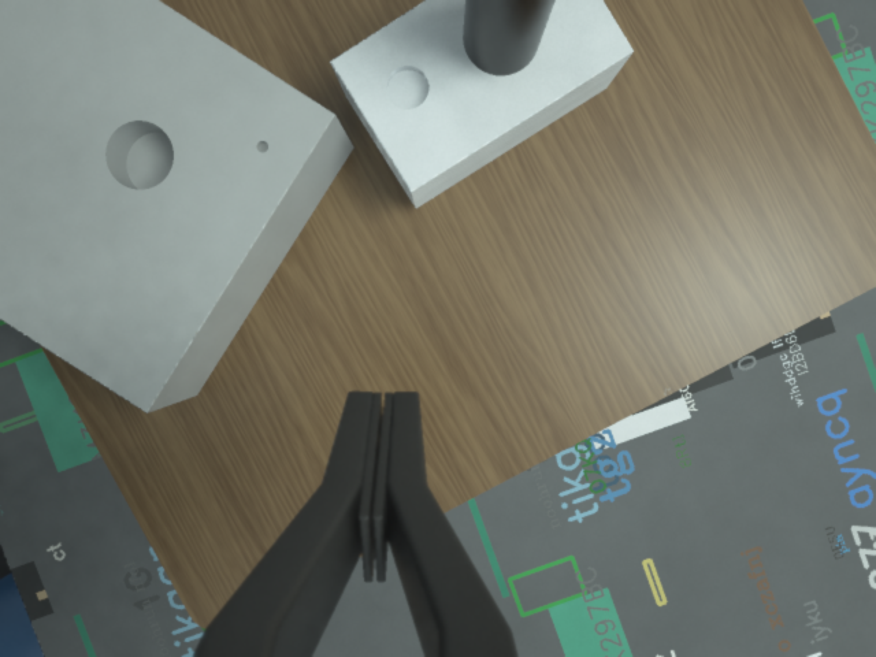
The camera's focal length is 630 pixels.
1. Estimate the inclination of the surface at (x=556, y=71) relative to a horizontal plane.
0 deg
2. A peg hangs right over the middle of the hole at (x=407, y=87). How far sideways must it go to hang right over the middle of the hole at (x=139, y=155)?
10.7 centimetres
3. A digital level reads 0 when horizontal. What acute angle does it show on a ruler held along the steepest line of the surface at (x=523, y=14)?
90 deg
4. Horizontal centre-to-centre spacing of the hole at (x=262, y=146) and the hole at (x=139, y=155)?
4.8 centimetres
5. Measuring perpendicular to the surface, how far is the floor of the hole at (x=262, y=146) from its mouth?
0.3 centimetres
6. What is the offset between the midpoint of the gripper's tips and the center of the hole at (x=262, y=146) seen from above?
10.5 centimetres
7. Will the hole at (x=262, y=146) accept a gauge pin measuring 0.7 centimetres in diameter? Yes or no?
No
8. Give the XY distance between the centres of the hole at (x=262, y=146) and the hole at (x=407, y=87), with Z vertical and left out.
6.1 centimetres
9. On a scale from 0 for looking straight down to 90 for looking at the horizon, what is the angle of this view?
2 deg
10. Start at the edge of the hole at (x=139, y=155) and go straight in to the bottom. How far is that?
1.6 centimetres
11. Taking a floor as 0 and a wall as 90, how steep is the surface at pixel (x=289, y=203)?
90 deg
